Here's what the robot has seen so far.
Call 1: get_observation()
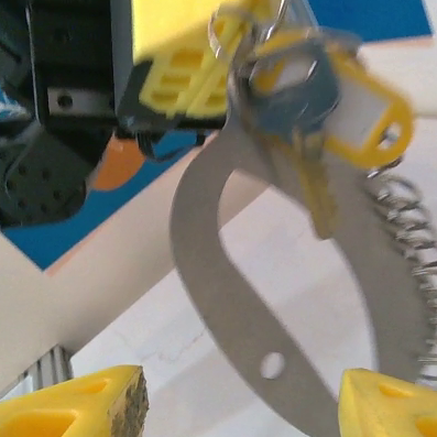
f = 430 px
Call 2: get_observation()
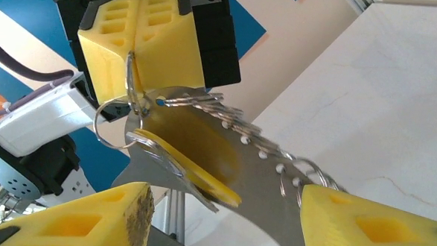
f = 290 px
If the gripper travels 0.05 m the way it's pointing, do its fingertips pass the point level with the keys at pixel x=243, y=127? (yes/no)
Yes.

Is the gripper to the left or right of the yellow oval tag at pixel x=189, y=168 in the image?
Right.

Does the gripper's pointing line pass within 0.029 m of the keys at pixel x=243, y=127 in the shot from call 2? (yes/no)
Yes.

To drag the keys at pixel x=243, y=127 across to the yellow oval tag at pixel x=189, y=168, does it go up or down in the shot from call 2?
Down.

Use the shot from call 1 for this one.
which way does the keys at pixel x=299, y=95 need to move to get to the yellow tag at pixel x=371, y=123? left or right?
Right.

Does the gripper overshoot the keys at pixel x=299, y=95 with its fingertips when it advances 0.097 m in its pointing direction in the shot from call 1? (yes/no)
Yes.

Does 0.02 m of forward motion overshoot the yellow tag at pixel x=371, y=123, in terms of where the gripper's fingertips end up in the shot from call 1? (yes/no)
No.

